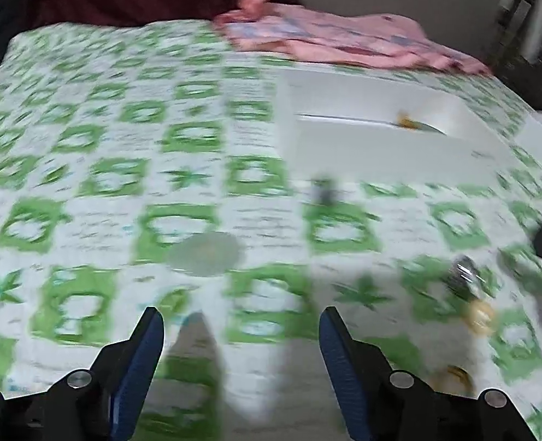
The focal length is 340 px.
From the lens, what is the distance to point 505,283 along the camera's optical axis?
0.178m

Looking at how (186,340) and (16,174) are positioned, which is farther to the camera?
(16,174)

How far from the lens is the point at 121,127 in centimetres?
25.0

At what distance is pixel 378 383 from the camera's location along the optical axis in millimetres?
76

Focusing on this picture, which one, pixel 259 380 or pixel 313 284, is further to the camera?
pixel 313 284

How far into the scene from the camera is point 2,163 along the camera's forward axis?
204 mm

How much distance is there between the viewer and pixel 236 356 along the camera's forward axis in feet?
0.433

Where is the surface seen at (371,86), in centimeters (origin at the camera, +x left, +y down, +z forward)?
(-9.2, -11.9, 27.6)

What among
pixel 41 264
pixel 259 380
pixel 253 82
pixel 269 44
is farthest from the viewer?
pixel 269 44

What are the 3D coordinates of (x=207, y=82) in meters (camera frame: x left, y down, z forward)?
(0.064, -0.144, 0.326)

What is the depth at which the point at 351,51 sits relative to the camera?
42.1cm

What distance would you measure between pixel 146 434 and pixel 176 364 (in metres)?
0.033

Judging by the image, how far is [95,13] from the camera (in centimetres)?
48.0

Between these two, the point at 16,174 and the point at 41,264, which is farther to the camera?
the point at 16,174

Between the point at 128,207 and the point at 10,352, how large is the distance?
107 mm

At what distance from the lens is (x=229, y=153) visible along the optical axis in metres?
0.236

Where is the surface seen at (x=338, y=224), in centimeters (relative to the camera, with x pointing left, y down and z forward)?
(-4.0, 0.2, 19.7)

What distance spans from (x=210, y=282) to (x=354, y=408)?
10.0cm

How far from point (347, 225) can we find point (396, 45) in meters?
0.417

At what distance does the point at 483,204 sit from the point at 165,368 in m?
0.254

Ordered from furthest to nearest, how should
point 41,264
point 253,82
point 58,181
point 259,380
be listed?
point 253,82 → point 58,181 → point 41,264 → point 259,380

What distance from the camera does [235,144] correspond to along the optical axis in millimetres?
244

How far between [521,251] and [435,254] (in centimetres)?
8.8
